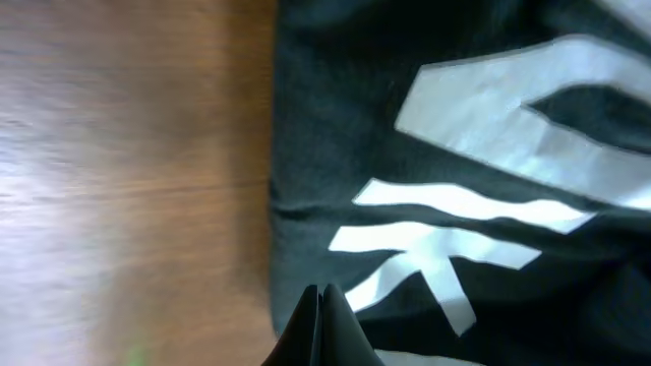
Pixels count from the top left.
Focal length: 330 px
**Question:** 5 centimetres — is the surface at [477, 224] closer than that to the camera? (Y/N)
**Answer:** N.

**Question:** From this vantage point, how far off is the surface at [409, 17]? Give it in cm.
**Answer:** 7.2

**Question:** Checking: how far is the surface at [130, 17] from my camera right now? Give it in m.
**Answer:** 0.076

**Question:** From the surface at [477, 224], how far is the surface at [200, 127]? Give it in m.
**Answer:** 0.099

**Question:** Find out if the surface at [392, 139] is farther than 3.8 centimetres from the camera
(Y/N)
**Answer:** Y.

